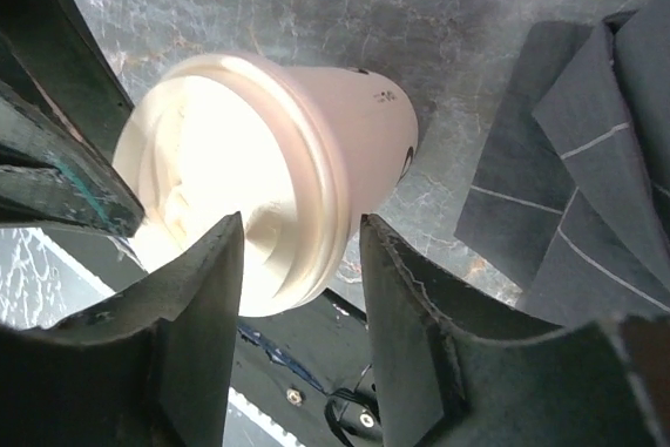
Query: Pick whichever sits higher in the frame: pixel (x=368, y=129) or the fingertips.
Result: pixel (x=368, y=129)
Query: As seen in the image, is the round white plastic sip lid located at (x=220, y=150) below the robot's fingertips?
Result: no
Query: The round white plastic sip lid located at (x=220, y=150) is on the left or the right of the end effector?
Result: left
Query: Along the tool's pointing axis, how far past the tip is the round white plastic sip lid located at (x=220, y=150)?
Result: around 0.8in
